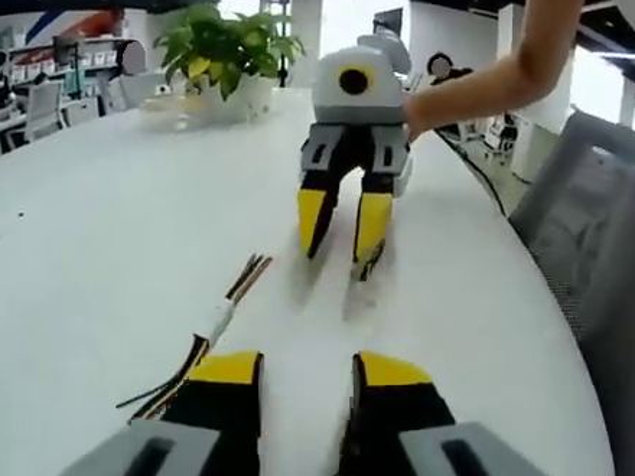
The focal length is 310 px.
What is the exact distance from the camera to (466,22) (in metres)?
3.740

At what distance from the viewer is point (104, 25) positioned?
3520 millimetres

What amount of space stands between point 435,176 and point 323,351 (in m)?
0.361

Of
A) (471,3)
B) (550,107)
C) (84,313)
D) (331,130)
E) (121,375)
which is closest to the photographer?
(121,375)

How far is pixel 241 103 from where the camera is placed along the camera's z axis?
2.157 ft

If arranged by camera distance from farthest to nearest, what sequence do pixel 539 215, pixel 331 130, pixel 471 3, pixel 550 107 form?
pixel 471 3, pixel 550 107, pixel 539 215, pixel 331 130

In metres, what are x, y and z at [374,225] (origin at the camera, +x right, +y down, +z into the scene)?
(0.036, -0.007, 0.189)

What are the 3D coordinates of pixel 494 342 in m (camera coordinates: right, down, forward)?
(0.116, 0.072, 0.168)

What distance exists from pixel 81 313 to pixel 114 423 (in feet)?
0.306

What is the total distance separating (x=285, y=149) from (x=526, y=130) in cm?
402.2

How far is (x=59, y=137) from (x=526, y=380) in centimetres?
112.3

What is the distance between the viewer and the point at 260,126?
2.217 feet

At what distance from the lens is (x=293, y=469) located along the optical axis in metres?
0.105

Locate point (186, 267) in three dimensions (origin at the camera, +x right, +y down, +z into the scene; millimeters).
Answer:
(-102, 25, 222)

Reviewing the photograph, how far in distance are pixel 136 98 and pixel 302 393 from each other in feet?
5.263

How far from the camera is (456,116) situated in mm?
325

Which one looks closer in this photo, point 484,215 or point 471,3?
point 484,215

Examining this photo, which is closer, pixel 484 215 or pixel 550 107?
pixel 484 215

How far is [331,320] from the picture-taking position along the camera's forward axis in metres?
0.188

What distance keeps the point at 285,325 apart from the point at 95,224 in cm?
23.8

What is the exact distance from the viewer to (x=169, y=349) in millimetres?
155

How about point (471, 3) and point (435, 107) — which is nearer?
point (435, 107)

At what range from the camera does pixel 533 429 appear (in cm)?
11.0
